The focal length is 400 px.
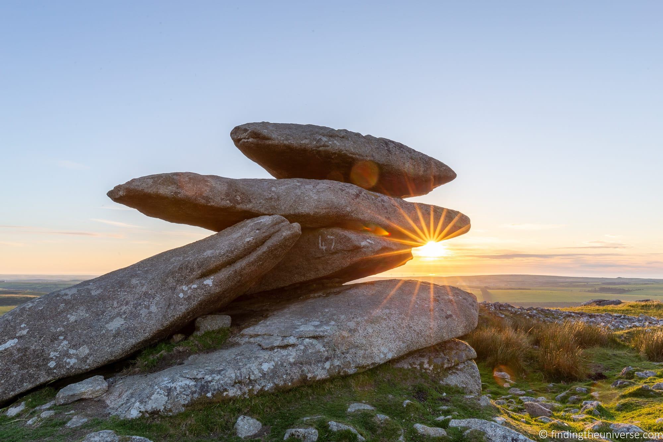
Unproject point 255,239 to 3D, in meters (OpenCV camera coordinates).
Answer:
(-1.90, 0.45, 9.89)

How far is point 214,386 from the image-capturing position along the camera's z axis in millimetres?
7180

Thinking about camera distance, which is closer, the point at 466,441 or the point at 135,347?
the point at 466,441

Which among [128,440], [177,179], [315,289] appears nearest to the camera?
[128,440]

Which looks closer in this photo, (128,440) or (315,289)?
(128,440)

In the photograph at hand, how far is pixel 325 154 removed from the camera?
491 inches

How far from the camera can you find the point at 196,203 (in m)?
10.4

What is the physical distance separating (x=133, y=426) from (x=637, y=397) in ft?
34.6

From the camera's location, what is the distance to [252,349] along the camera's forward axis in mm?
8352

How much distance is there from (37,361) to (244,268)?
14.8 feet

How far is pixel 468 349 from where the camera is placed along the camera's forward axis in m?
11.1

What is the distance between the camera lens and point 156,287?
9.23 meters

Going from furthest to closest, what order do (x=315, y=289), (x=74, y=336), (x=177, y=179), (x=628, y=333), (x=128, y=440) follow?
(x=628, y=333)
(x=315, y=289)
(x=177, y=179)
(x=74, y=336)
(x=128, y=440)

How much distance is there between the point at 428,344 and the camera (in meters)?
10.2

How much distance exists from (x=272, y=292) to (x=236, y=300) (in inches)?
44.1

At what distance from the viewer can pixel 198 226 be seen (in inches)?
495

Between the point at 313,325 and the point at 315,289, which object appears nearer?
the point at 313,325

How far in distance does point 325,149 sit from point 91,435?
9.00m

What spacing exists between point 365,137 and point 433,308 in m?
5.89

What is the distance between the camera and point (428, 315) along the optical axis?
10711 millimetres

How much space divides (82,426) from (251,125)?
8634mm

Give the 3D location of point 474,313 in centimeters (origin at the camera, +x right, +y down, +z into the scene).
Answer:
(425, 276, 1179)

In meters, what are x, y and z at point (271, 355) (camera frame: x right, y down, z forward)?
(-1.23, 2.76, 8.12)
